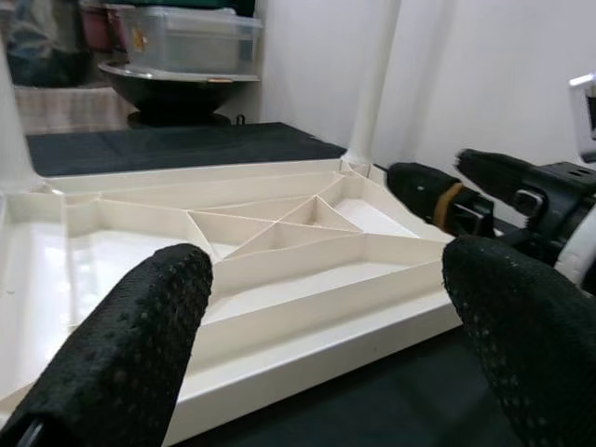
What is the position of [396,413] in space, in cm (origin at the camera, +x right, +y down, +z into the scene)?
(5.8, 11.7, 23.3)

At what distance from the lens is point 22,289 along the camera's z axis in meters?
0.277

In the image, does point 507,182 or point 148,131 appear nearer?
point 507,182

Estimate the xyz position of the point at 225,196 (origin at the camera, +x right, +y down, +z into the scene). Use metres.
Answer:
(-0.092, -0.032, 0.456)

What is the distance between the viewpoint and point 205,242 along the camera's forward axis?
339 millimetres

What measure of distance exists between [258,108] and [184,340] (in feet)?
3.078

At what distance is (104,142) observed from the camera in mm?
656

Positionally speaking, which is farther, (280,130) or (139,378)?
(280,130)

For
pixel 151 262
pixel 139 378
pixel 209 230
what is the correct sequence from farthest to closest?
pixel 209 230, pixel 151 262, pixel 139 378

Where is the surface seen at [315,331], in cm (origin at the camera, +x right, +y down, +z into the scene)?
(0.9, 7.9, 27.7)

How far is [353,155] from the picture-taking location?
58.3 centimetres

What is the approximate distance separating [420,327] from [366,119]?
0.365 m

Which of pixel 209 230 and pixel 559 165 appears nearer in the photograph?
pixel 559 165

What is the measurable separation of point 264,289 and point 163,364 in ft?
0.806

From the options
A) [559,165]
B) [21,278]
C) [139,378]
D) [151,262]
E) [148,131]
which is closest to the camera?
[139,378]

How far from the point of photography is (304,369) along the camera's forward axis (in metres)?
0.229

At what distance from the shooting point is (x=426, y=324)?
0.922 feet

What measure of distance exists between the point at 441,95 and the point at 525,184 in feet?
1.403

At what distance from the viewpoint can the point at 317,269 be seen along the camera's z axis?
0.348 meters

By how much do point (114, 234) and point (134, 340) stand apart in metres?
0.345

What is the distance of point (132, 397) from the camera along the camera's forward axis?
6.1cm

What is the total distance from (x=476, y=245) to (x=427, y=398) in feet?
0.632

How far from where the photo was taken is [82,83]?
40.09 inches
